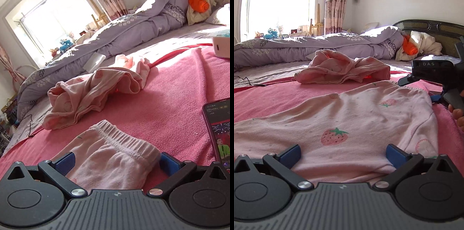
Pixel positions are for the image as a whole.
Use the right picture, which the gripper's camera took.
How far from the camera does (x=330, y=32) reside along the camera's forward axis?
6.472 feet

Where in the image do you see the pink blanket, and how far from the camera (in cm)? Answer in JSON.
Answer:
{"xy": [255, 105], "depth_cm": 24.2}

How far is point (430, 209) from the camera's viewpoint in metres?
0.04

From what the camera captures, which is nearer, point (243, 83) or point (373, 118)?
point (373, 118)

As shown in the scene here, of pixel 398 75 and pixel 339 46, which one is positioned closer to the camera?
pixel 398 75

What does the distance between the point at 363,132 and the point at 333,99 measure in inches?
4.05

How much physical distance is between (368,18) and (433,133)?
7.764 ft

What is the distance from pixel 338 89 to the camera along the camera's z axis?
13.85 inches

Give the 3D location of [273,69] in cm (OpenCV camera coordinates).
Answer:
(-43.2, -26.0, 64.2)

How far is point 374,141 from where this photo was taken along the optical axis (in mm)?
151

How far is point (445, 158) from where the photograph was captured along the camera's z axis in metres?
0.08

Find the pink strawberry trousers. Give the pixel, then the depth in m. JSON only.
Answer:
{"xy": [334, 127], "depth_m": 0.175}

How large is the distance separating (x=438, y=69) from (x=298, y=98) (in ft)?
0.93

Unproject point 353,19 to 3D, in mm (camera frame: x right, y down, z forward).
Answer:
(118, -1898, 2131)

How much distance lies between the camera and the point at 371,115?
0.655 ft

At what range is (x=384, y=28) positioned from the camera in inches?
41.35

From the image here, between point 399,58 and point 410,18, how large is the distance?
0.70m

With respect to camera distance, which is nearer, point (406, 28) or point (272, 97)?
point (272, 97)

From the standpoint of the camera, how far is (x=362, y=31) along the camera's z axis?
6.280 ft
